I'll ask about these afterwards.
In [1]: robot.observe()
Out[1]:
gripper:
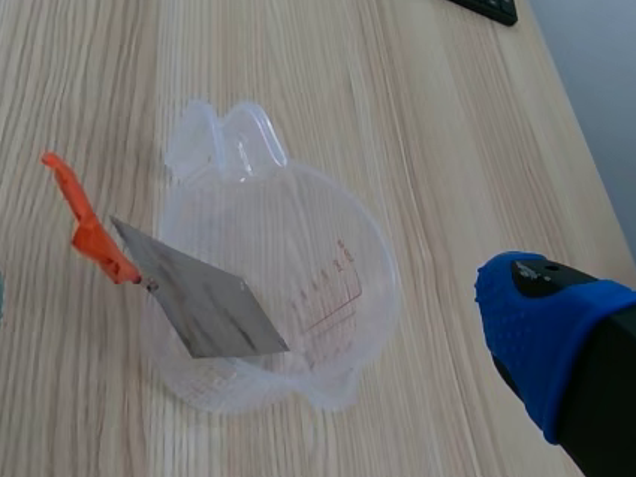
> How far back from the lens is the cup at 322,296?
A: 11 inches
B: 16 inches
A: 11 inches
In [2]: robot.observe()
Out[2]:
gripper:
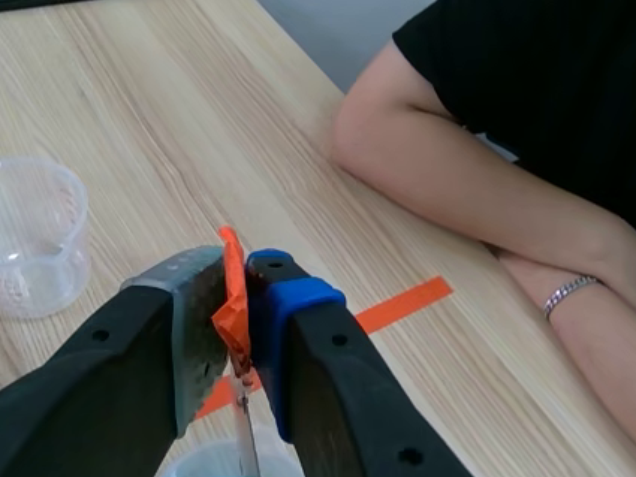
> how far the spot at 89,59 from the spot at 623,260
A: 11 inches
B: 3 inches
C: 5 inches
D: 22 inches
D: 22 inches
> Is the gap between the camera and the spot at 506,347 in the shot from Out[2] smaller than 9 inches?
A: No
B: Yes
A: No
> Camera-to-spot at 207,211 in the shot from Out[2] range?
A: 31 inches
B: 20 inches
B: 20 inches
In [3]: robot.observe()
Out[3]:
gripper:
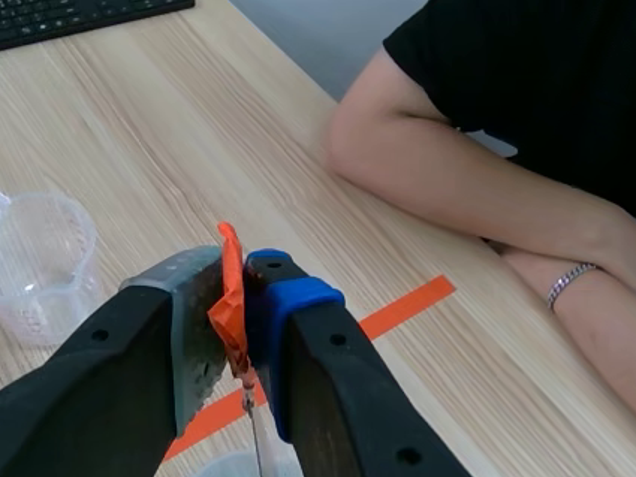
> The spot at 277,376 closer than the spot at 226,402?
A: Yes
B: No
A: Yes
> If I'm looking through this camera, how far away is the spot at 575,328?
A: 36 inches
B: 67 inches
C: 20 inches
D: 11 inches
C: 20 inches
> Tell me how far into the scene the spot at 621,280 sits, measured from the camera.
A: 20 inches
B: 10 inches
A: 20 inches
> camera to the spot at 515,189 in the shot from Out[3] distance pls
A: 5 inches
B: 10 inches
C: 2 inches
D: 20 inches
D: 20 inches
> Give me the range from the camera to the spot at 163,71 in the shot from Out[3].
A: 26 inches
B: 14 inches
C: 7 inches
A: 26 inches
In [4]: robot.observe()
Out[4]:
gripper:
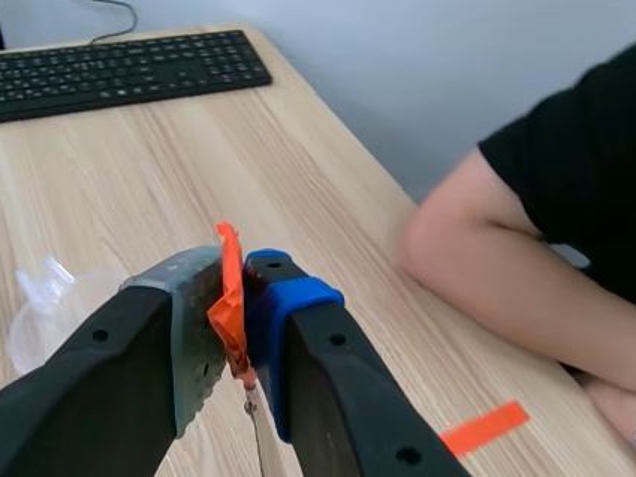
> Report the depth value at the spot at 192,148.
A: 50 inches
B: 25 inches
B: 25 inches
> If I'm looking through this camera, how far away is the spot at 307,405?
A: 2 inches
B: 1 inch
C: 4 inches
C: 4 inches
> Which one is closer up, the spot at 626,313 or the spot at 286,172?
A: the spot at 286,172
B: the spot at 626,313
B: the spot at 626,313
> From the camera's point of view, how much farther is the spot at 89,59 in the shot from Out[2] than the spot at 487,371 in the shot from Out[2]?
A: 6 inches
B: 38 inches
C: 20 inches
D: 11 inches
A: 6 inches
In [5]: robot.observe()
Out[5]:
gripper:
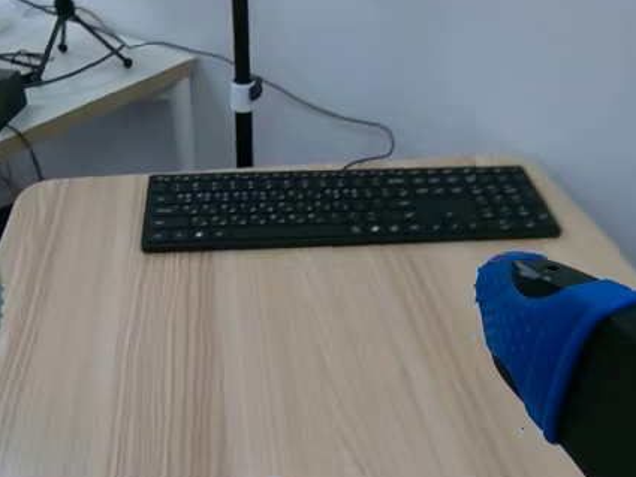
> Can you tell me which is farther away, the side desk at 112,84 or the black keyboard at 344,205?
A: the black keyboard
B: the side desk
B: the side desk
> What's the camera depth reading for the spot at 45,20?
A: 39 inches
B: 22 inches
A: 39 inches
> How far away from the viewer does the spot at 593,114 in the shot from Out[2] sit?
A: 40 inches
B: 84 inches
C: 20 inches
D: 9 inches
C: 20 inches
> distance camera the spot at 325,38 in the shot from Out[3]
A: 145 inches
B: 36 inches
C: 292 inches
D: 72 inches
B: 36 inches
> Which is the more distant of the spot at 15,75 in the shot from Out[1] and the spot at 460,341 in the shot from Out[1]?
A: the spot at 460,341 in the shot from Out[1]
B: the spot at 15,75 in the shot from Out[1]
A: the spot at 460,341 in the shot from Out[1]
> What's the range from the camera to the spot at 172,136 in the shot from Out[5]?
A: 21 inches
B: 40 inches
B: 40 inches
